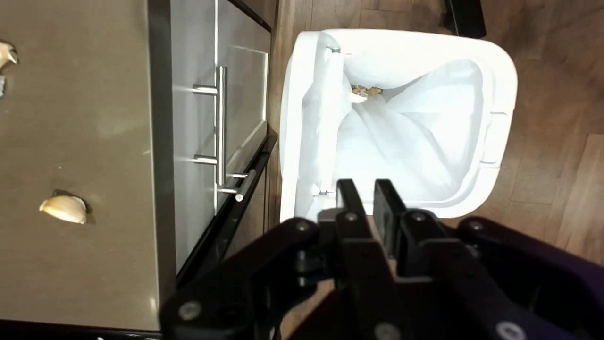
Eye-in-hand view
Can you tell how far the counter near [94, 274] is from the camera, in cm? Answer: 28.2 cm
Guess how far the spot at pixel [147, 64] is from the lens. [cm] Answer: 23.5 cm
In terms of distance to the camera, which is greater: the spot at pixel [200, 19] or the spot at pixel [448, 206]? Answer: The spot at pixel [448, 206]
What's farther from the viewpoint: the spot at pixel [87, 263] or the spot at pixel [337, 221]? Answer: The spot at pixel [87, 263]
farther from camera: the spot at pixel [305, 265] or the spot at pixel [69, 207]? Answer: The spot at pixel [69, 207]
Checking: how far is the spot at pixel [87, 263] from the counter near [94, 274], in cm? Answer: 1.1 cm
